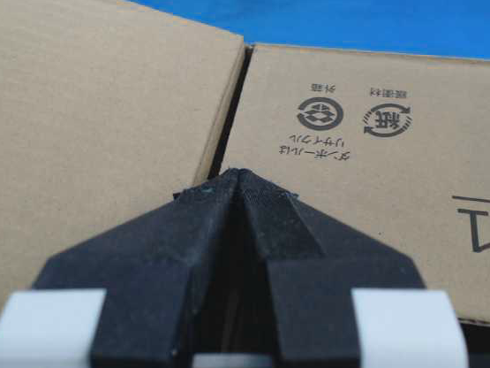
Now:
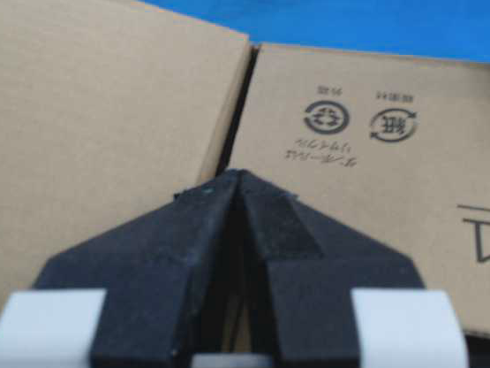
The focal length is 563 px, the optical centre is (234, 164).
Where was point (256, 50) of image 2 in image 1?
[250, 50]
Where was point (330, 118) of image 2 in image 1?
[324, 115]
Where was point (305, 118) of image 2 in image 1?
[299, 115]
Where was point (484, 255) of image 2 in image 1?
[480, 244]
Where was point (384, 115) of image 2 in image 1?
[377, 110]
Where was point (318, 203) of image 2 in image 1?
[312, 198]
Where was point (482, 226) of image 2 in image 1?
[478, 217]
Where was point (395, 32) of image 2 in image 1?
[392, 29]
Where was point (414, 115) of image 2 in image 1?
[408, 110]
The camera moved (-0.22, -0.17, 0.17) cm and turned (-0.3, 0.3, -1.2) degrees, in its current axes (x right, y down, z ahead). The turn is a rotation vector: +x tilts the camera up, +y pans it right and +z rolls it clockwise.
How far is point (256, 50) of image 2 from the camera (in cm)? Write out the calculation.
In image 1: (250, 50)
Lens distortion: small
Without the rotation = (250, 50) rotated by (0.3, -0.3, 1.2) degrees = (249, 47)
Parallax in x = 249 - 256 = -7 px, too small to triangulate
Depth: about 19.4 cm
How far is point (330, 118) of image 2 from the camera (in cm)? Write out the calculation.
In image 1: (324, 115)
Lens distortion: small
Without the rotation = (324, 115) rotated by (0.3, -0.3, 1.2) degrees = (322, 114)
Parallax in x = 322 - 330 = -8 px, too small to triangulate
Depth: about 17.2 cm
